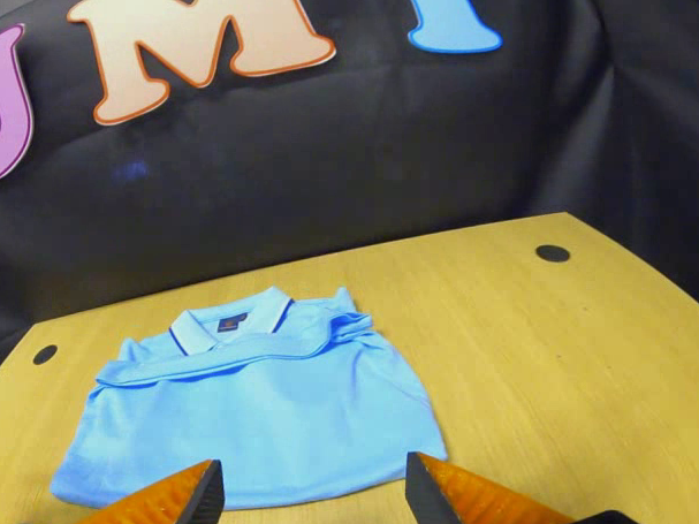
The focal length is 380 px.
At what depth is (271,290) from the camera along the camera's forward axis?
479 mm

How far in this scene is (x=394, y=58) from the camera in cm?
48.5

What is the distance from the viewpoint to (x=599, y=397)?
26.3cm

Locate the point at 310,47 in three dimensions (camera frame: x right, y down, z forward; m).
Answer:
(-0.045, -0.359, 0.453)

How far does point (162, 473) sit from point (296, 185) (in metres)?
0.458

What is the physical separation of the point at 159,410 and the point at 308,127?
462mm

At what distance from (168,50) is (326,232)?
41.1 cm

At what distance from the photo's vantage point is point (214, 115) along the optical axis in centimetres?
46.5

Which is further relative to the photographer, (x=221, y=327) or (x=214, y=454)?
(x=221, y=327)

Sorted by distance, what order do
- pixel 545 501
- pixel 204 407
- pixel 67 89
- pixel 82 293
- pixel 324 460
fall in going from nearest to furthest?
1. pixel 545 501
2. pixel 324 460
3. pixel 204 407
4. pixel 67 89
5. pixel 82 293

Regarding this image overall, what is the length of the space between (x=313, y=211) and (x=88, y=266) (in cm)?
39.5

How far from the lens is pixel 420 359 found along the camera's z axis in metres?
0.352

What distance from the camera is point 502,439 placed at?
0.819 feet

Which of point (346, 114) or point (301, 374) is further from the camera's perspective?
point (346, 114)

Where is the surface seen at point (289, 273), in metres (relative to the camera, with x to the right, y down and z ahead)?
(-0.091, 0.019, 0.557)

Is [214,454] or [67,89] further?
[67,89]

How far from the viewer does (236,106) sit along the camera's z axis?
1.535ft

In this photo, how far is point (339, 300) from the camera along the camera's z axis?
430 millimetres

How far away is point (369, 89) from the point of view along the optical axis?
1.636ft

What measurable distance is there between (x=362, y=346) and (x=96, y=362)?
365 mm

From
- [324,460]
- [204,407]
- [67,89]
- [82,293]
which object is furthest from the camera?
[82,293]

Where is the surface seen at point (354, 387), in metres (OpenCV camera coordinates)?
(0.006, 0.127, 0.314)

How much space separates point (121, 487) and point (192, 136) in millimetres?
502
